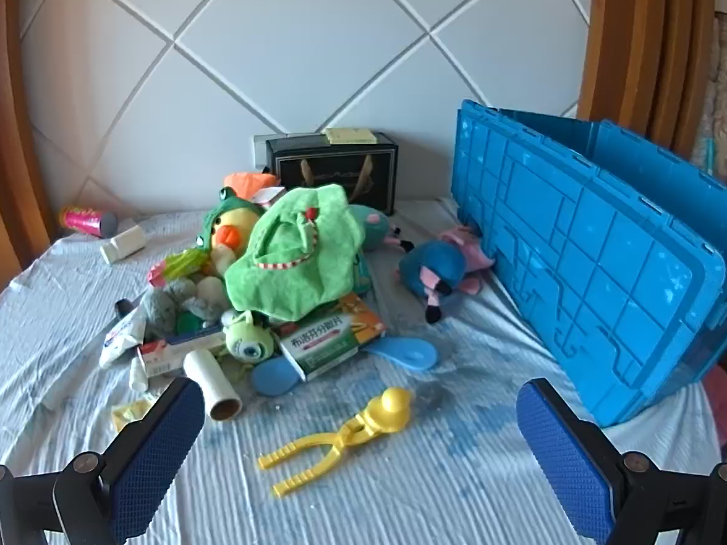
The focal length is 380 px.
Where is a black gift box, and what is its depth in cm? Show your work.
Position in the image: (335, 172)
Edges: (265, 142), (396, 176)
Span in the image = sqrt((396 - 265)**2 + (176 - 142)**2) = 135 px
Actual span ~ 30.6 cm
Distance from the camera = focal length * actual span / span in the image = 380 * 30.6 / 135 = 86.1 cm
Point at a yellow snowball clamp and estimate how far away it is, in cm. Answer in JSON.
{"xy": [351, 435], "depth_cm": 42.0}
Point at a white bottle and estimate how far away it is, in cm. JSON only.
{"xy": [122, 243], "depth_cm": 71.6}
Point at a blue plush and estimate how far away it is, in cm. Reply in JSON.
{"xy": [442, 269], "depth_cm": 61.3}
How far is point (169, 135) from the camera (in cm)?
82.1
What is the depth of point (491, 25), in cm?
77.0
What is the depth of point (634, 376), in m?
0.322
